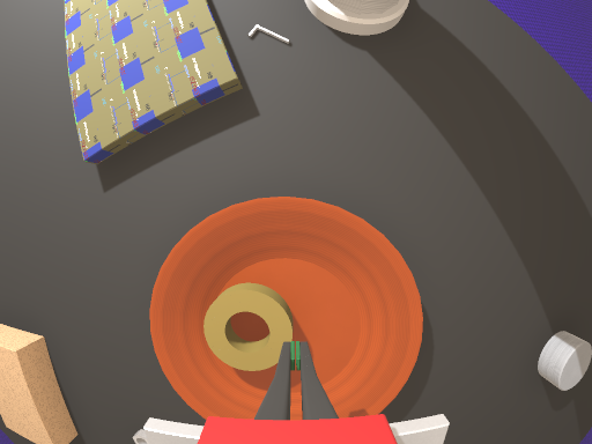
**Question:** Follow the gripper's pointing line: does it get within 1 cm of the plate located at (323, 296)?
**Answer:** no

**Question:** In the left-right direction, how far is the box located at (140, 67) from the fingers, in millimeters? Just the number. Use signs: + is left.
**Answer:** +121

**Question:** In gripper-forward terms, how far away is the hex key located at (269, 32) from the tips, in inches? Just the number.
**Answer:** 2.8

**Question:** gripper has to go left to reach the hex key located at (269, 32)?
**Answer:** yes

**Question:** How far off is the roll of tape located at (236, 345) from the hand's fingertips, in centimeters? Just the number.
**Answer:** 7.4

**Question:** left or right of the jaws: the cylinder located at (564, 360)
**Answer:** right

